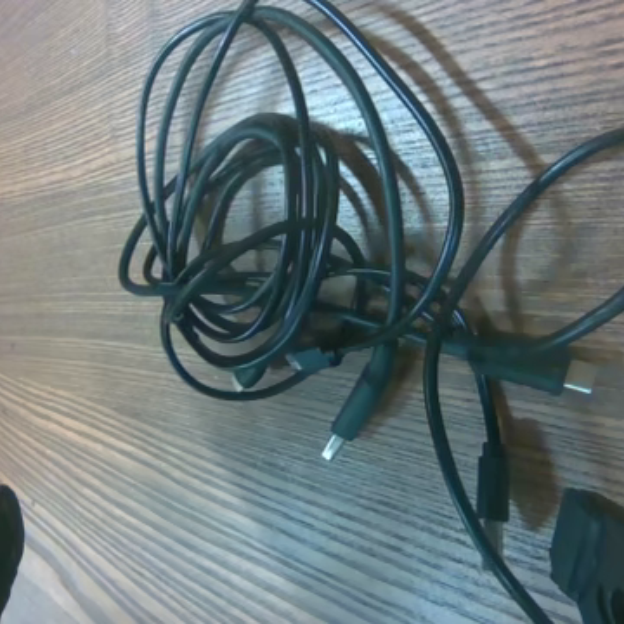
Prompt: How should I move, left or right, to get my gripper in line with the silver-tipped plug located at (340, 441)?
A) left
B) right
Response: B)

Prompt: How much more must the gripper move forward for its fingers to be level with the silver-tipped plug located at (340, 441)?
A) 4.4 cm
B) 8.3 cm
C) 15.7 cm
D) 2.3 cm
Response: B)

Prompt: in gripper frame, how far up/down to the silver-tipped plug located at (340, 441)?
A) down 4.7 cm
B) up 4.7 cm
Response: A)

